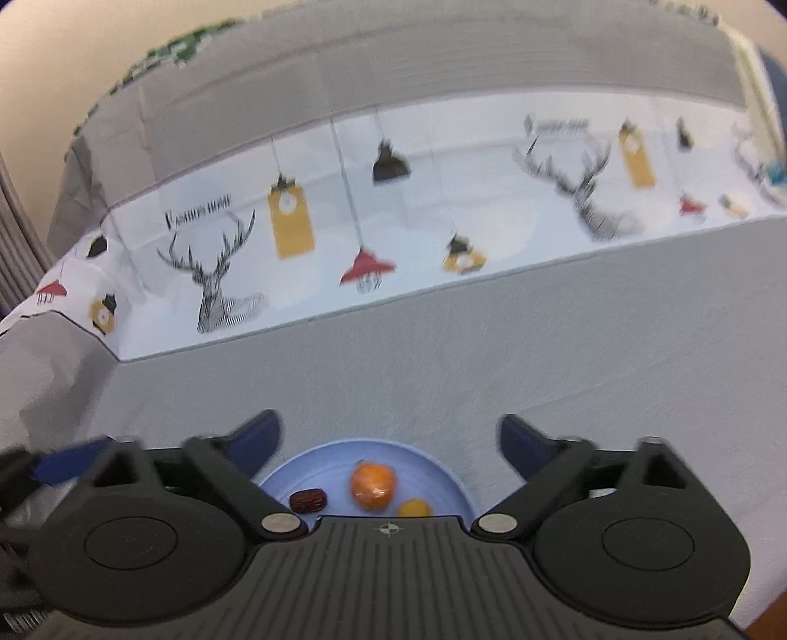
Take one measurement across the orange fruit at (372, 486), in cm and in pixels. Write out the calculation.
Physical size ≈ 3.5 cm
Edge pixels: (349, 482), (395, 491)
Apparent size = √((395 − 349)² + (491 − 482)²) = 47 px
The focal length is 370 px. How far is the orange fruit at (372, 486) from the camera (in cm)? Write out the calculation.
Distance from the camera = focal length × physical size / apparent size = 370 × 3.5 / 47 = 27.6 cm
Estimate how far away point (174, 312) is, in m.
0.54
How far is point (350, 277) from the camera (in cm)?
51.4
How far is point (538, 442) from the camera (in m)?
0.10
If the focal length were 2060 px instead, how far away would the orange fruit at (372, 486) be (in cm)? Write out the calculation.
Distance from the camera = focal length × physical size / apparent size = 2060 × 3.5 / 47 = 153.4 cm
